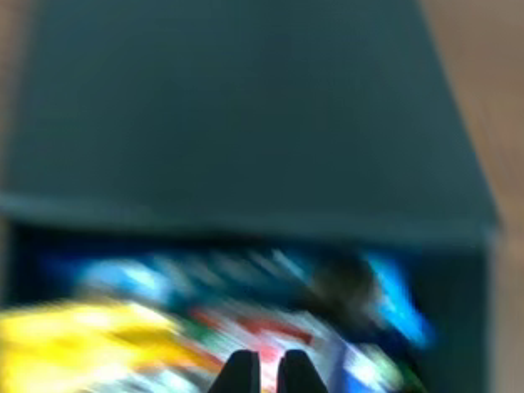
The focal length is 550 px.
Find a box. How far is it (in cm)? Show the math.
Position in the image: (233, 112)
Edges: (3, 173), (486, 187)
Apparent span = √((486 − 3)² + (187 − 173)²) = 483 px
True span ≈ 19.0 cm
Distance = focal length × true span / apparent span = 550 × 19.0 / 483 = 21.6 cm
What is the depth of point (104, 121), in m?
0.193
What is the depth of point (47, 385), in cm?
18.6
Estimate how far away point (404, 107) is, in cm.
24.7
